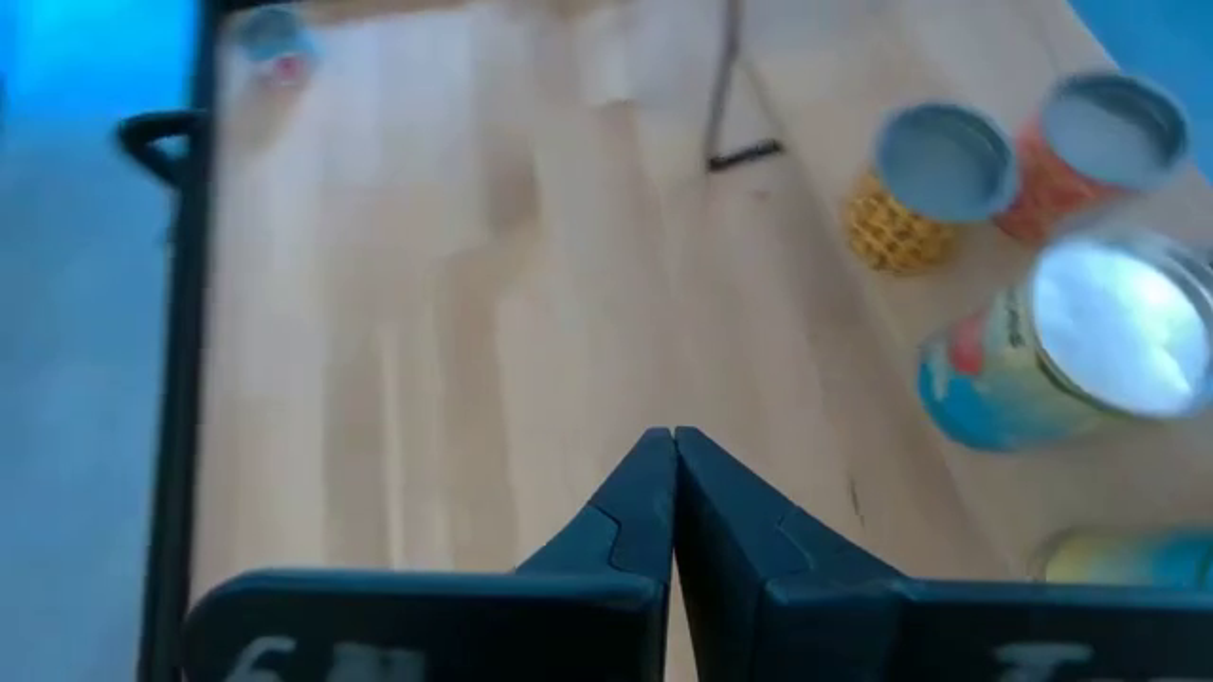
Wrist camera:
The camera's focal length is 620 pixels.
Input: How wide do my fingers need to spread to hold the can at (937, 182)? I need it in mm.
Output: 54 millimeters
